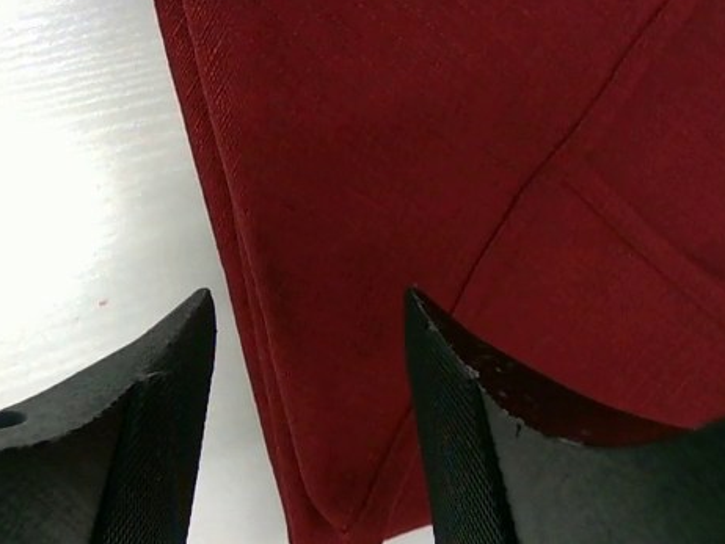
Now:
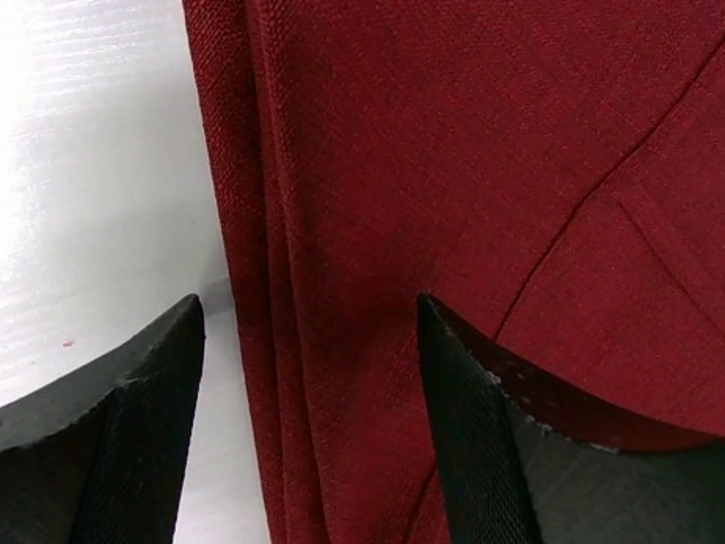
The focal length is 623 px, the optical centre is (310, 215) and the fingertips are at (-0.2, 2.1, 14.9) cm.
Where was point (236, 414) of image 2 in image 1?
[246, 369]
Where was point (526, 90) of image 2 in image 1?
[454, 95]
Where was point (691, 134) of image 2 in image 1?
[618, 123]
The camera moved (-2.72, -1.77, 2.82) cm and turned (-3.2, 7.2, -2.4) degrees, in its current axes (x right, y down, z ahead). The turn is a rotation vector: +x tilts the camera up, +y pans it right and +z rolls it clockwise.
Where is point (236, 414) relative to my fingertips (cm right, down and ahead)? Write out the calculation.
In image 1: (246, 369)
Lens distortion: small
Without the rotation = (246, 369) rotated by (3.2, -7.2, 2.4) degrees = (161, 331)
Shift in y = 331 - 414 = -83 px
Pixels from centre = 331 - 215 = 116 px
Depth = (focal length * move down - pixels from centre * move ahead) / shift = (623 * (-1.77) - 116 * 2.82) / (-83) = (-1102.71 - 327.12) / (-83) = -1429.83 / (-83) = 17.2 cm
Right of the camera = (x - centre x) * depth / focal length = (236 - 310) * 17.2 / 623 = -2.0 cm
Down from the camera = (y - centre y) * depth / focal length = (414 - 215) * 17.2 / 623 = 5.5 cm
Offset = (right, down, depth) - fingertips = (-2.0, 5.5, 17.2) - (-0.2, 2.1, 14.9) = (-1.8, 3.4, 2.3) cm
Would closing now pinch that exact spot? no
